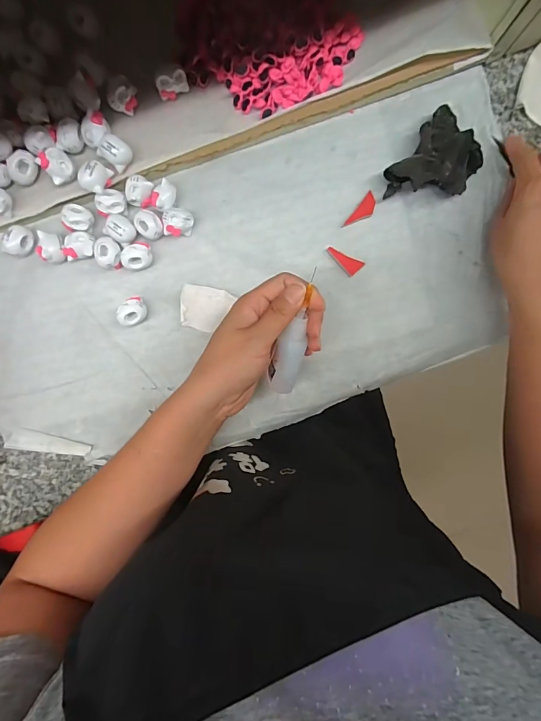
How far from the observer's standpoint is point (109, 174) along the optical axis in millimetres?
318

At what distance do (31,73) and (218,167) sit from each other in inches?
6.31

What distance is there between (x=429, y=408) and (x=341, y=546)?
0.335 meters

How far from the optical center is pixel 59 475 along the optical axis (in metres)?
0.345

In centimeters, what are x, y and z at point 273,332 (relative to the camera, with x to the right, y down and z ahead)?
(0.2, -1.9, 26.2)

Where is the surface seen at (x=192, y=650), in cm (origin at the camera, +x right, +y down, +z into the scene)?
(-3.6, 13.3, 17.7)

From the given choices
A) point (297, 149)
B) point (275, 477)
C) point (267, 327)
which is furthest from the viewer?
point (297, 149)

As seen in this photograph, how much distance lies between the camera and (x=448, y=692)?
0.556ft

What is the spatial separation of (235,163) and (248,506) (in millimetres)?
283

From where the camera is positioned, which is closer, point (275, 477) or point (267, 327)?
point (267, 327)

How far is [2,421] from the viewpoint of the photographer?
1.109 ft

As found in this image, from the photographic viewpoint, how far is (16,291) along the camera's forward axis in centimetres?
33.5

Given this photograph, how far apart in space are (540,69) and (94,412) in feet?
1.642

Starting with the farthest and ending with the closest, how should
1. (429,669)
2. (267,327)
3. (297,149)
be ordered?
(297,149) > (267,327) > (429,669)

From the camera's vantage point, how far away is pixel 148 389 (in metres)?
0.341

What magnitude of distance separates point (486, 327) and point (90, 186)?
364 mm

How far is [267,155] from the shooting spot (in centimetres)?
33.9

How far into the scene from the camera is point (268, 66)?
316mm

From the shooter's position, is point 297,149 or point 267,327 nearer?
point 267,327

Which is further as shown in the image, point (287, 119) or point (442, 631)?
point (287, 119)

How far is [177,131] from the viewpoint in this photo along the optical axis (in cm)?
32.8

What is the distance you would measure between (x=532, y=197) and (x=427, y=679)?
32.4cm

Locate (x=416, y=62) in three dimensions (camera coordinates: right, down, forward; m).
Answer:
(0.122, -0.249, 0.323)
